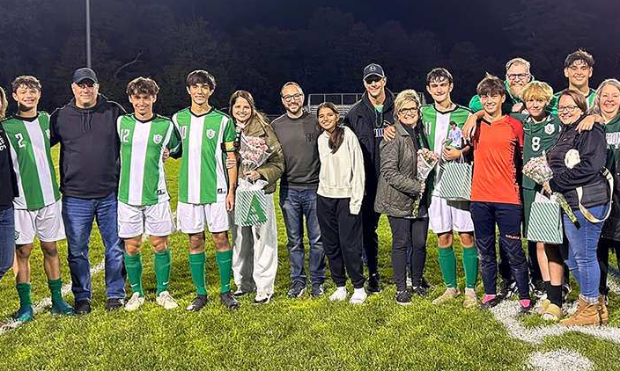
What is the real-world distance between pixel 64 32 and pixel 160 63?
792cm

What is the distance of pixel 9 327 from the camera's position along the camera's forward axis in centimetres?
451

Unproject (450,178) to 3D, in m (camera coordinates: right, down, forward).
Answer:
(1.07, -0.06, 4.70)

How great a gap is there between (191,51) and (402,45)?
2280cm

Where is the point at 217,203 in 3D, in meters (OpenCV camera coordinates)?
(-0.71, 0.14, 4.78)

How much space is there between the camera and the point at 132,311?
15.7 ft

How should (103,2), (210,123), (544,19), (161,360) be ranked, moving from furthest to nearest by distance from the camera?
(544,19)
(103,2)
(210,123)
(161,360)

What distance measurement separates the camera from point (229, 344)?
410cm

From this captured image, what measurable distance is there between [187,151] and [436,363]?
2.41 metres

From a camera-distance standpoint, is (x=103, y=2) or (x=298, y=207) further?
(x=103, y=2)

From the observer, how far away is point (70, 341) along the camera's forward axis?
4.18m

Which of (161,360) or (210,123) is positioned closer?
(161,360)

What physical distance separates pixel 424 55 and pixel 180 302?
63.8 meters

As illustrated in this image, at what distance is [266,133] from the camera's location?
4.90 m

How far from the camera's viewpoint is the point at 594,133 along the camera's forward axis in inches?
158

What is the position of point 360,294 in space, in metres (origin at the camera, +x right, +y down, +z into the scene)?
(0.41, 0.88, 4.98)

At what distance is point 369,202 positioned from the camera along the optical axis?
17.2 ft

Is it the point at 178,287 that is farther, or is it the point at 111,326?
the point at 178,287

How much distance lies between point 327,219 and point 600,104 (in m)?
2.17

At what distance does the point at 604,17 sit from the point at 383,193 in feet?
234

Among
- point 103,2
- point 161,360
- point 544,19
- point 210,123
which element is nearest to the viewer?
point 161,360

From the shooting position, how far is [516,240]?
177 inches

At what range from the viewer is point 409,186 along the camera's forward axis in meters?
4.69
